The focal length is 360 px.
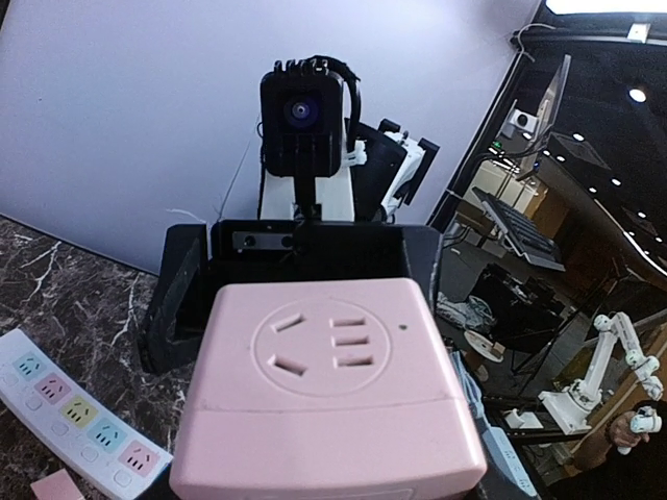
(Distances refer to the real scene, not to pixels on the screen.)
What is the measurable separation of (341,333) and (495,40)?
76.2cm

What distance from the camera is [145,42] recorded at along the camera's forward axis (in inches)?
19.68

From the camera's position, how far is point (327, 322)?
83mm

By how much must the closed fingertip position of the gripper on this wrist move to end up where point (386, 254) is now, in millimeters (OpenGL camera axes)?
(27, 52, -80)

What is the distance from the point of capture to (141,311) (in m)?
0.517

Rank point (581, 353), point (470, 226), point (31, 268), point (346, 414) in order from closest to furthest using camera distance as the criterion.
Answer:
point (346, 414)
point (31, 268)
point (470, 226)
point (581, 353)

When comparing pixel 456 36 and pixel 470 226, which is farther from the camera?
pixel 470 226

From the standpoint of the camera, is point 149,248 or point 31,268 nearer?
point 31,268

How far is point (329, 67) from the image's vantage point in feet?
0.473

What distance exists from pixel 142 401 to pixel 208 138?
44.9cm

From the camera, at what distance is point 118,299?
51.3 centimetres

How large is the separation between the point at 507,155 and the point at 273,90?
0.668 metres

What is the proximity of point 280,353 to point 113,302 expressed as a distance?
1.769ft

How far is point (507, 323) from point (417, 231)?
11.552 feet

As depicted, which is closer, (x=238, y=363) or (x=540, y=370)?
(x=238, y=363)

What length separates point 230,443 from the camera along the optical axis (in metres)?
0.057

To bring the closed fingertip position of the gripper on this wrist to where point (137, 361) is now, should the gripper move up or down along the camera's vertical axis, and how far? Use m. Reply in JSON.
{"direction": "down", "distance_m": 0.098}

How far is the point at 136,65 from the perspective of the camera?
0.515 metres

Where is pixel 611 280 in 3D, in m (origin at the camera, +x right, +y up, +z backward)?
(3.324, -0.339, -3.218)

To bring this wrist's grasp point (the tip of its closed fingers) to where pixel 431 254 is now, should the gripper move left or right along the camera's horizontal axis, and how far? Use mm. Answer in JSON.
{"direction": "right", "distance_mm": 43}

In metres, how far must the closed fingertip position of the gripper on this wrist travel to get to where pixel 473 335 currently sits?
3.152

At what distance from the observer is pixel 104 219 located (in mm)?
622

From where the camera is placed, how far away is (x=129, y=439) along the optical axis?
0.301 metres

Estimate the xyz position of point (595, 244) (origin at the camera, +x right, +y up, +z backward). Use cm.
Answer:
(354.6, 9.4, -375.6)

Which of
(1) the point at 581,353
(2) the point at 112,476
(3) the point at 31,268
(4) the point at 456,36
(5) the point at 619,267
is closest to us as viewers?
(2) the point at 112,476

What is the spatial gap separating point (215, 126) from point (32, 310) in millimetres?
431

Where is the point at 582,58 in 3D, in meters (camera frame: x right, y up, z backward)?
(0.451, 0.338, -0.450)
